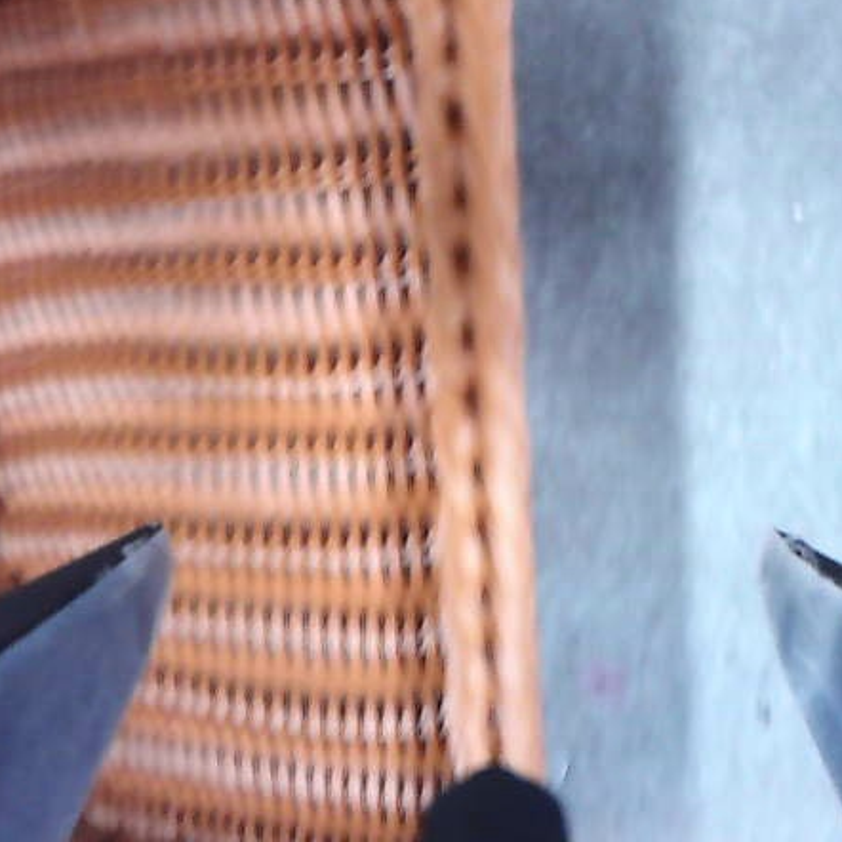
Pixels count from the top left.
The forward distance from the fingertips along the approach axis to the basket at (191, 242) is 8.5 centimeters.
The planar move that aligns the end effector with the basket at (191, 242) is 6.8 centimeters left and 3.0 centimeters up.
